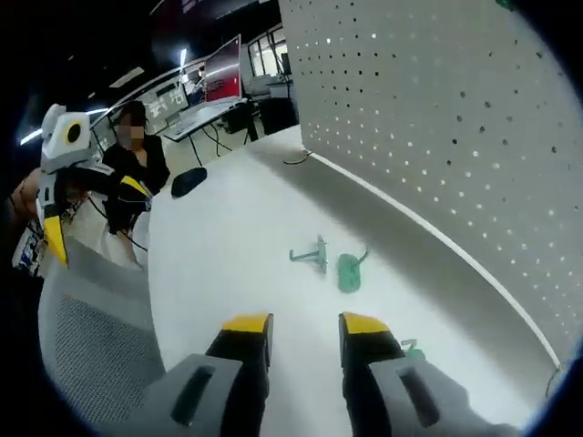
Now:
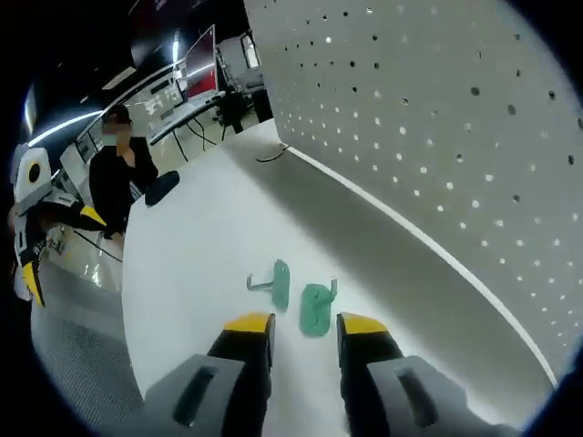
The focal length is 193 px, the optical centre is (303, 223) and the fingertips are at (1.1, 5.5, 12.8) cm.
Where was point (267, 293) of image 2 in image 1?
[309, 263]
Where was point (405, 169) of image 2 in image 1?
[414, 173]
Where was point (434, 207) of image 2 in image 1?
[448, 210]
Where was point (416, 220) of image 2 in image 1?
[432, 220]
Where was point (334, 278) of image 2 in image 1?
[366, 252]
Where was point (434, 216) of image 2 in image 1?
[447, 217]
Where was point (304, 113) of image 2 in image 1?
[332, 126]
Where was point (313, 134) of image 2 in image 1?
[338, 144]
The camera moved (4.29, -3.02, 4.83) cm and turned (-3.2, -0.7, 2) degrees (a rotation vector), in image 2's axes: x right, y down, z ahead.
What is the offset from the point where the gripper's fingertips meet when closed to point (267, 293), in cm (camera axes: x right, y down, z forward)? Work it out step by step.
Match in image 1: (309, 263)
Lens distortion: small
Corrected for the turn = (309, 263) rotated by (3.2, 0.7, -2) degrees = (312, 252)
Disparity in x = 312 - 267 = 45 px
Pixels from centre = 312 - 303 = 9 px
Depth = (focal length * move right - pixels from centre * move ahead) / disparity = (193 * 4.29 - 9 * 4.83) / 45 = (827.97 - 43.47) / 45 = 784.5 / 45 = 17.4 cm
Right of the camera ≈ -3.4 cm
Down from the camera ≈ 6.7 cm
From the fingertips = (right, down, depth) - fingertips = (-3.4, 6.7, 17.4) - (1.1, 5.5, 12.8) = (-4.5, 1.2, 4.6) cm
If I closed now, would that point be between the fingertips? no
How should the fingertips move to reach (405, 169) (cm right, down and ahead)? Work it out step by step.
Match in image 1: (414, 173)
Lens distortion: too large to triangulate
Depth ≈ 14.8 cm
Right of the camera ≈ 9.0 cm
Down from the camera ≈ -4.7 cm
From the fingertips = (right, down, depth) - fingertips = (9.0, -4.7, 14.8) - (1.1, 5.5, 12.8) = (7.9, -10.2, 2.0) cm
If I closed now, would that point be between the fingertips? no
